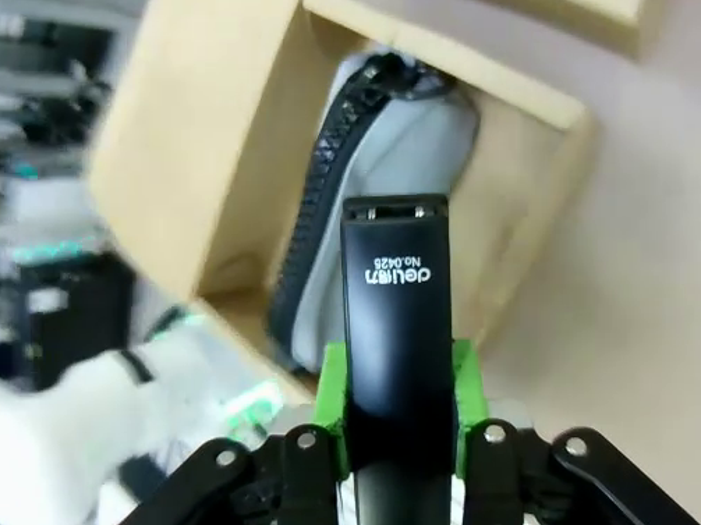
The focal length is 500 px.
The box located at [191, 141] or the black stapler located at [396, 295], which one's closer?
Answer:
black stapler
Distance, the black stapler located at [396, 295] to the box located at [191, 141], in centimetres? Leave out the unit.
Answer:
27.1
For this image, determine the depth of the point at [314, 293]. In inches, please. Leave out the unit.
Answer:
11.8
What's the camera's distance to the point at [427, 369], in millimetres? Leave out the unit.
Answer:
122
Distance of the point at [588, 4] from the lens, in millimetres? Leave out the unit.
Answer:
193
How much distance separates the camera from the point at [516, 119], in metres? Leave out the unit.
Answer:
0.300
